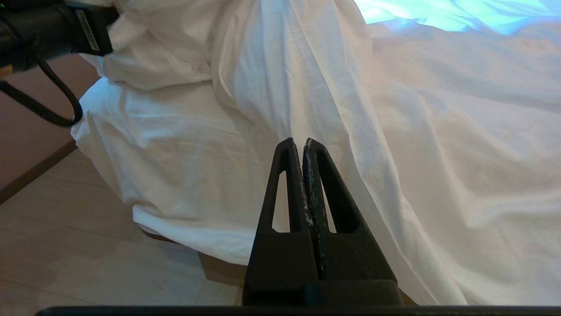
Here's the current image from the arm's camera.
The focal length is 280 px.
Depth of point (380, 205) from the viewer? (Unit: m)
I'd estimate 0.266m.

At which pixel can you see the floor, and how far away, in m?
(65, 245), 0.875m

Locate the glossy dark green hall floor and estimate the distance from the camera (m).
I can't tell, because I don't see any glossy dark green hall floor.

